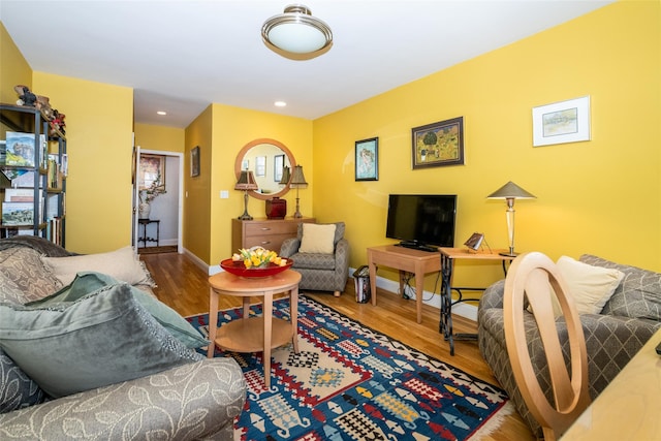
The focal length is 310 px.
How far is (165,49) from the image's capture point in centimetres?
286

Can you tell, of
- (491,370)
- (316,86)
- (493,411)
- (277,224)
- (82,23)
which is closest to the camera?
(493,411)

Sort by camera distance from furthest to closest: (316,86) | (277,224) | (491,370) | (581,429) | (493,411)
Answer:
(277,224) → (316,86) → (491,370) → (493,411) → (581,429)

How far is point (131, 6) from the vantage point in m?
2.24

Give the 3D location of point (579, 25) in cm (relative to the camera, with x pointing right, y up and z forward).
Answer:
(185, 144, 229)

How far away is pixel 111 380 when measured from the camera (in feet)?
2.79

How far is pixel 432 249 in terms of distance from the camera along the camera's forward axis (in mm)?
3193

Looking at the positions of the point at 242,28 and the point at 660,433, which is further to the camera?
the point at 242,28

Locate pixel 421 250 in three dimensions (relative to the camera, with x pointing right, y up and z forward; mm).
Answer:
(943, -309, 3199)

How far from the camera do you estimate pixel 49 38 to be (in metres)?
2.71

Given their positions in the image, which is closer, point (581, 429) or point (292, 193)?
point (581, 429)

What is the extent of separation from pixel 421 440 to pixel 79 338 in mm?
1495

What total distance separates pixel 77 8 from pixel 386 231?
3.38 m

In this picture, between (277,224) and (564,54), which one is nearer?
(564,54)

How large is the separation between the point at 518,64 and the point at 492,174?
0.93 metres

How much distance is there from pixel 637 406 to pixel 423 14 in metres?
2.54

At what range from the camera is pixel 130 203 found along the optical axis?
3.89 meters

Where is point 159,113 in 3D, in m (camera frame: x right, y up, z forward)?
(-2.75, 1.73, 4.99)

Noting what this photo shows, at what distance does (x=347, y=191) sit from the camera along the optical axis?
4578 millimetres

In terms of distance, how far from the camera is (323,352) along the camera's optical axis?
2326 millimetres

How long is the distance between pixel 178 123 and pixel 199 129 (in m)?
0.92

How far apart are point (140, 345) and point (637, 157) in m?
2.93

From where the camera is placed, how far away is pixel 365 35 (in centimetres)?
259
